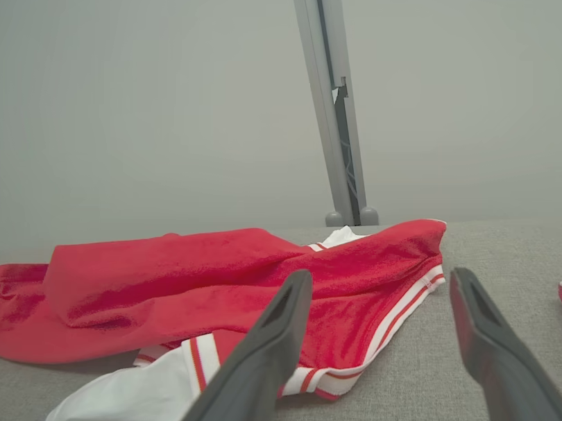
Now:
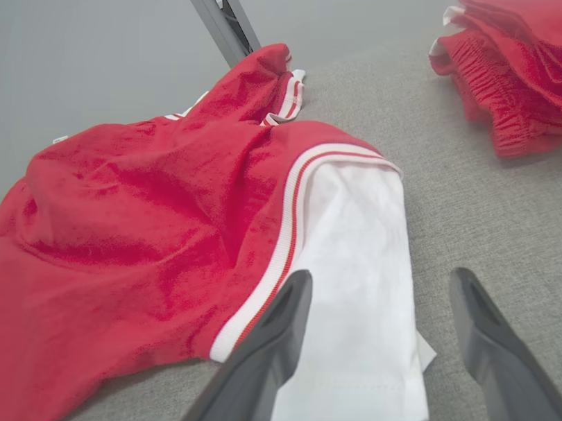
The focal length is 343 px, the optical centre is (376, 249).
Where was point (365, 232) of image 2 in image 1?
out of view
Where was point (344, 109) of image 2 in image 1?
hidden
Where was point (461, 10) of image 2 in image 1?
out of view
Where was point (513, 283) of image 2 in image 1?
out of view
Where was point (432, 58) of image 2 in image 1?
out of view
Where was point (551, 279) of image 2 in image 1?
out of view
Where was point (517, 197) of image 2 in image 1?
out of view
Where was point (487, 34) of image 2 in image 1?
out of view
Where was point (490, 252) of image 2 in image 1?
out of view
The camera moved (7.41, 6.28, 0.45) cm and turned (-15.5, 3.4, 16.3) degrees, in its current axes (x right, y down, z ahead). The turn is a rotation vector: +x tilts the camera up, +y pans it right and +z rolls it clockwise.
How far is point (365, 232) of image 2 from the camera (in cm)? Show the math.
Same point in image 1: out of view, so can't triangulate
Depth ≈ 14.3 cm
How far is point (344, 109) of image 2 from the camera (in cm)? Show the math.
Same point in image 1: hidden, so can't triangulate
Depth ≈ 27.4 cm
